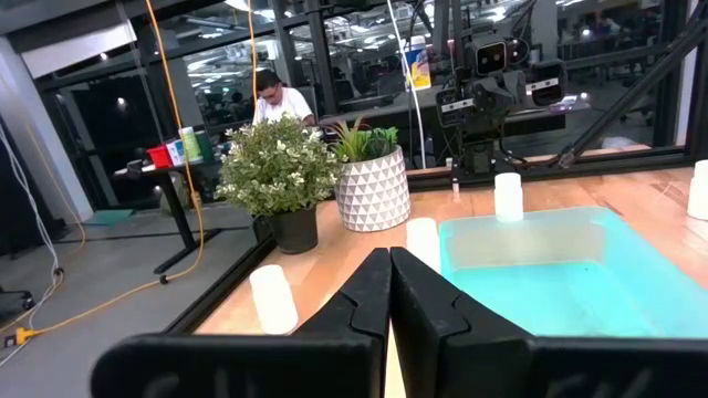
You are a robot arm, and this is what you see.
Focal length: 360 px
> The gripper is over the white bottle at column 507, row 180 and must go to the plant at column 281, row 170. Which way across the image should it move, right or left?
left
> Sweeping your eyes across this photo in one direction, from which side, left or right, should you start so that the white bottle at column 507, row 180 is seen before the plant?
right
